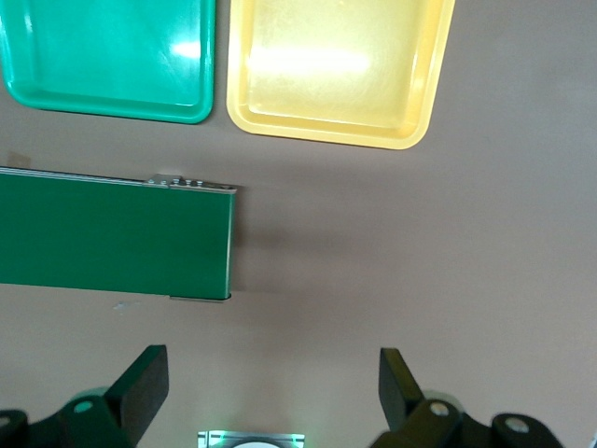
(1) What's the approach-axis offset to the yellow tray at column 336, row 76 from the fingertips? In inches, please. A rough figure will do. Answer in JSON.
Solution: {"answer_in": 13}
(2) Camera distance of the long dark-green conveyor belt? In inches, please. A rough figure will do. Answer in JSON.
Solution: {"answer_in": 18}
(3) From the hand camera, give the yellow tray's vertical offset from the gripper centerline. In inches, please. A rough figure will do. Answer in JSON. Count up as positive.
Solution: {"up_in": 9}
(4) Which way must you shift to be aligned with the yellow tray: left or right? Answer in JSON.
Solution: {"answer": "right"}
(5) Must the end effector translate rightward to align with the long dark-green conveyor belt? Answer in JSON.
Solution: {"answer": false}
